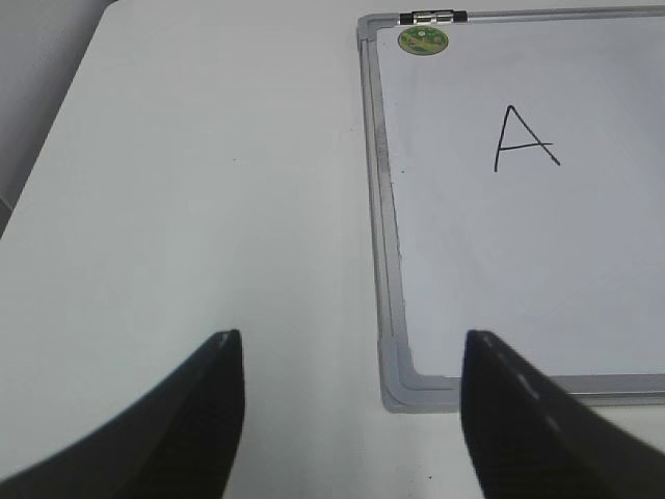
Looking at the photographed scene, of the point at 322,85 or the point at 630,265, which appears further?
the point at 322,85

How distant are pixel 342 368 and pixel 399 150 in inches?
8.49

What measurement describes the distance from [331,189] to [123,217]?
18.1cm

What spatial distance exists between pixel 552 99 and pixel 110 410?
18.48 inches

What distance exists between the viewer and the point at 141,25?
0.62 m

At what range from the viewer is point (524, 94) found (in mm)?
513

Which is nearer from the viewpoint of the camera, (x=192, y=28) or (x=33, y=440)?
(x=33, y=440)

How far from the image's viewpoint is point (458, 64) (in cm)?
54.5

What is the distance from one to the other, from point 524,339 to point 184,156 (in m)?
0.33

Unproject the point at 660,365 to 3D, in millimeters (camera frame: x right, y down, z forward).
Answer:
(218, 88, 343)

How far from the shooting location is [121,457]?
7.0 centimetres

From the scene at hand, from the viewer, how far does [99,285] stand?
0.40 meters

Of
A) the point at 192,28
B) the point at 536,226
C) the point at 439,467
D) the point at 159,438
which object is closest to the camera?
the point at 159,438

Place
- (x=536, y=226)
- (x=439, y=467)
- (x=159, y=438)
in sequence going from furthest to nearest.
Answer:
(x=536, y=226), (x=439, y=467), (x=159, y=438)

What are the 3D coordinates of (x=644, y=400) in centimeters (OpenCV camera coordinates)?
(20.1, 10.8, 33.2)

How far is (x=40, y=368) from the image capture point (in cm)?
36.2

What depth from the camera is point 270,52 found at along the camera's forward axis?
0.58m

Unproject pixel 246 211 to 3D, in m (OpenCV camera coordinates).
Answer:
(-0.074, -0.018, 0.440)

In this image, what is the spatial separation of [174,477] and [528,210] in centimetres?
39.8

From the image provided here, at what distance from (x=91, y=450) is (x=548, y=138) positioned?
478 millimetres

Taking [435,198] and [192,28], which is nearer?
[435,198]

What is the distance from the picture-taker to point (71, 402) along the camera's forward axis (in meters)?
0.35

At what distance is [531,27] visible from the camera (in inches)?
22.81
